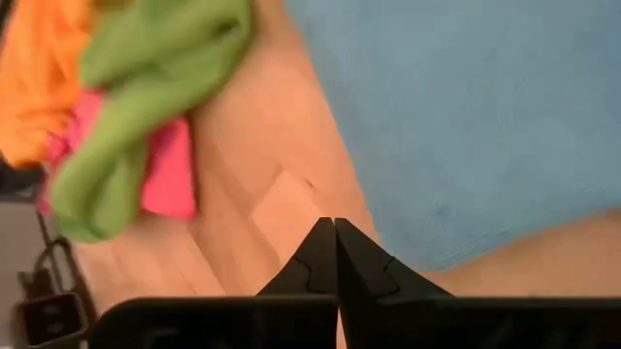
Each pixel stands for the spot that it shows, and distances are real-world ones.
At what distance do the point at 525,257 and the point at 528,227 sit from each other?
13 millimetres

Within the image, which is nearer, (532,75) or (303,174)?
(532,75)

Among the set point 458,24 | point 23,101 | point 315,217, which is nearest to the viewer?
point 458,24

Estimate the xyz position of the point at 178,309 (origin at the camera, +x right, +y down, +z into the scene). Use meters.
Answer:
(-0.014, 0.015, 0.035)

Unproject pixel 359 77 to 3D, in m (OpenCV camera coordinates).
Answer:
(0.028, -0.055, 0.172)

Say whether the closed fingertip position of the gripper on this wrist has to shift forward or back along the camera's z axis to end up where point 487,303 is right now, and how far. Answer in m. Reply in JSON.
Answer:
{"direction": "back", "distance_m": 0.074}

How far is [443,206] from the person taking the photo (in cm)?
14.4

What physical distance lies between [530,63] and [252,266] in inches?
7.15

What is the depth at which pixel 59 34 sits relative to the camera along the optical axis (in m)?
0.296

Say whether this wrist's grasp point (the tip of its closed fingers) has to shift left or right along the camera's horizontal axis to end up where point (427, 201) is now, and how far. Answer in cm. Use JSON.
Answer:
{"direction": "right", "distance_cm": 4.6}

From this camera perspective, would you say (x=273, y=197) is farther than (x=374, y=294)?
Yes

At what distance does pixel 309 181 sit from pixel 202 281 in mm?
112

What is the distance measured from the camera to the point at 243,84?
22.2 centimetres

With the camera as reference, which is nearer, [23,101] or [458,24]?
[458,24]

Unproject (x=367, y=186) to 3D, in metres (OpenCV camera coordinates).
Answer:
(0.031, 0.005, 0.165)

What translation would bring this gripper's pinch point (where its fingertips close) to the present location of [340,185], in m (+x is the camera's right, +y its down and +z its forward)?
(0.007, -0.013, 0.066)

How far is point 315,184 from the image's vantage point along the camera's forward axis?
184 millimetres

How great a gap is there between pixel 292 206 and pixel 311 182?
1.9 centimetres

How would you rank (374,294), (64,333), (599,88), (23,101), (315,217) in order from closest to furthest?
(374,294) < (599,88) < (315,217) < (64,333) < (23,101)

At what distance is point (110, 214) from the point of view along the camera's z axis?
0.236 m

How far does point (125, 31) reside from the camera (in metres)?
0.218

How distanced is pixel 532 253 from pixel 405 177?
0.198ft

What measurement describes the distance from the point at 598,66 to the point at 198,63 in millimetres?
217

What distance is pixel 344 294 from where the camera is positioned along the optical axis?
0.086m

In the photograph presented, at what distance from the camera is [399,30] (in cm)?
16.3

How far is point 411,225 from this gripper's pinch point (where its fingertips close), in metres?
0.057

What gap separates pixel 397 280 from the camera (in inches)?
2.52
